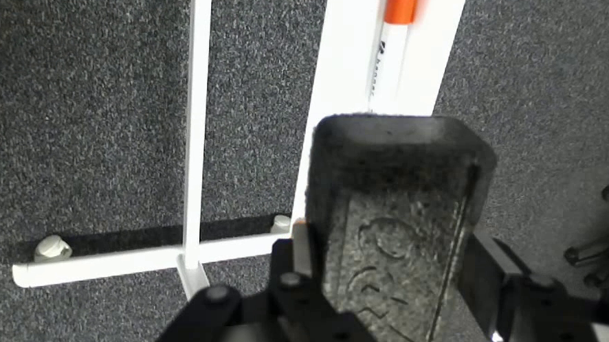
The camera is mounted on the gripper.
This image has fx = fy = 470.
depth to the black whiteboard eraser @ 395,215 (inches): 5
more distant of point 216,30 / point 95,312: point 95,312
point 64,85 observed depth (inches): 39
